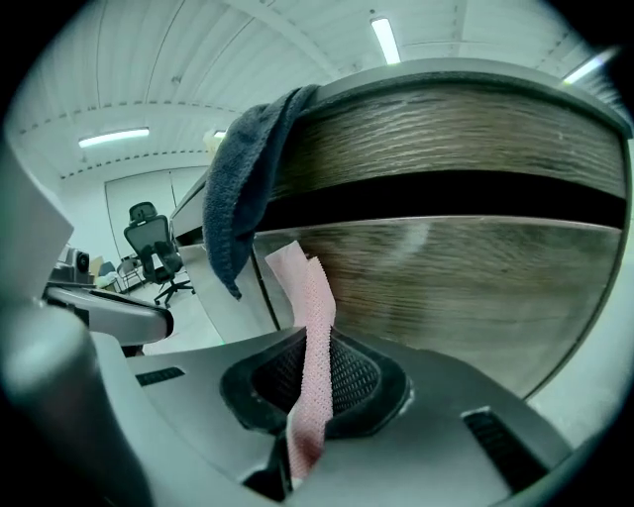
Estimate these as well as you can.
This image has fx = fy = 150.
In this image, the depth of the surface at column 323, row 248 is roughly 11.5 centimeters.
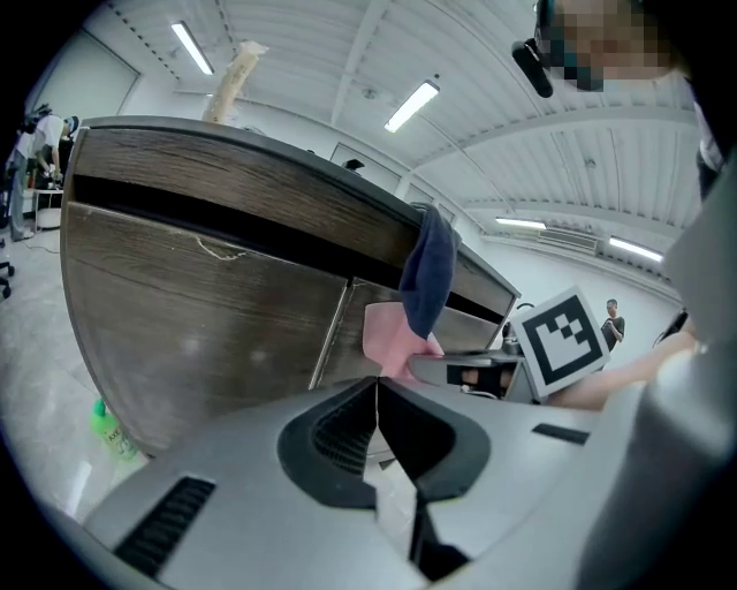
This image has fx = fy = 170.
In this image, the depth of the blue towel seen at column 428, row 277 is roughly 15.5 centimeters.
